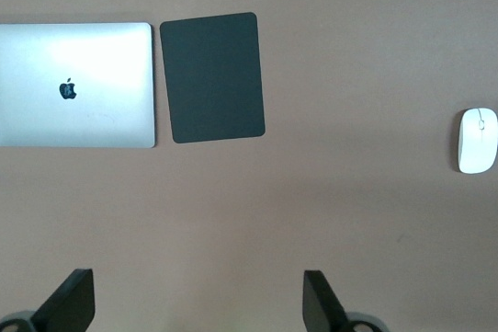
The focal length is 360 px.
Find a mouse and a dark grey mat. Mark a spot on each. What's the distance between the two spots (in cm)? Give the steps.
Mouse: pixel (479, 139), depth ≈ 58.8 cm
Dark grey mat: pixel (212, 77), depth ≈ 61.0 cm
Difference across the image ≈ 45.7 cm
Depth difference = 61.0 − 58.8 = 2.2 cm
Straight-line distance = √(difference across the image² + depth difference²) = √(45.7² + 2.2²) = 45.8 cm
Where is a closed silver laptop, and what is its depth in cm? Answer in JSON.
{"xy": [65, 97], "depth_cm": 62.0}
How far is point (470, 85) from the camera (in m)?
0.596
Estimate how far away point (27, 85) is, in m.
0.620
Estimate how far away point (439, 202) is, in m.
0.637
